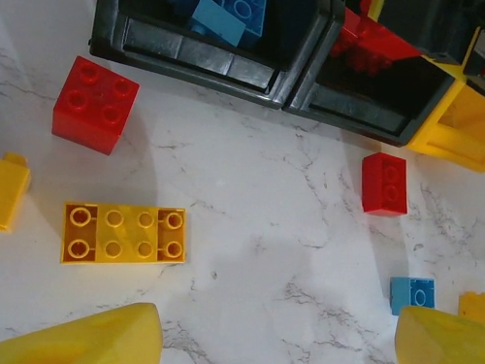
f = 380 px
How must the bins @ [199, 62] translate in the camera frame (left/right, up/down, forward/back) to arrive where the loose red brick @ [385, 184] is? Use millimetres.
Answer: 136 right, then 67 down, then 91 forward
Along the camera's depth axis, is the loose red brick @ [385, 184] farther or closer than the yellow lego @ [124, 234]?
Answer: farther
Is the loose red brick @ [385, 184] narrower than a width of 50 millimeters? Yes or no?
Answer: Yes
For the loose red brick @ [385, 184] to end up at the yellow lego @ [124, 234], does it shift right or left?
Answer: left
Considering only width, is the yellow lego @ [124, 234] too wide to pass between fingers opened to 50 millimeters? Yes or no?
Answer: No
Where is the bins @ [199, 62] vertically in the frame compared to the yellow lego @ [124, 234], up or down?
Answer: up
